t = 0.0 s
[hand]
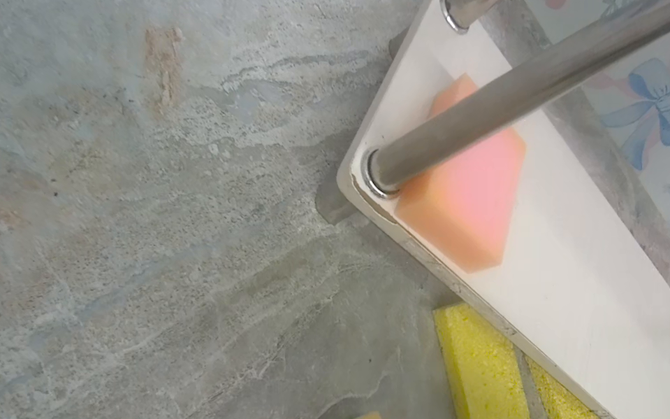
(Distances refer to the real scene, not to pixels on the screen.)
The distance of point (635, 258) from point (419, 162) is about 35.2 cm.
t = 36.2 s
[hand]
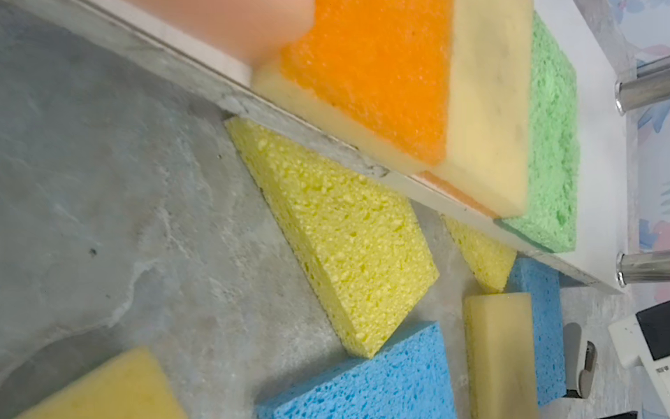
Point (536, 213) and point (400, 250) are 7.7 cm apart.
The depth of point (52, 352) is 16.9 cm.
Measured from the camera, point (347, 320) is 23.0 cm away.
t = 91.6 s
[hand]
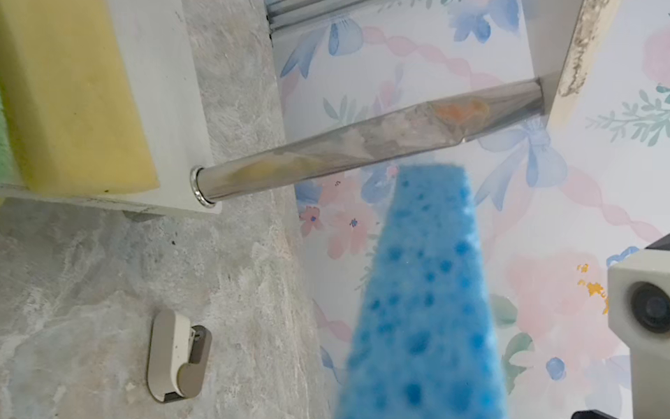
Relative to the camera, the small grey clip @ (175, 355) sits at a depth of 39.3 cm.
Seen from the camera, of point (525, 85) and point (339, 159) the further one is point (339, 159).
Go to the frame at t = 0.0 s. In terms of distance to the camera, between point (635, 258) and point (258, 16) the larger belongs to point (635, 258).
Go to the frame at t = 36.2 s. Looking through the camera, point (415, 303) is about 26.1 cm away.
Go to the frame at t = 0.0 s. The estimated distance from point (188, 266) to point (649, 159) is 67.9 cm.
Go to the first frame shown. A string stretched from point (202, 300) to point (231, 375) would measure 4.3 cm.
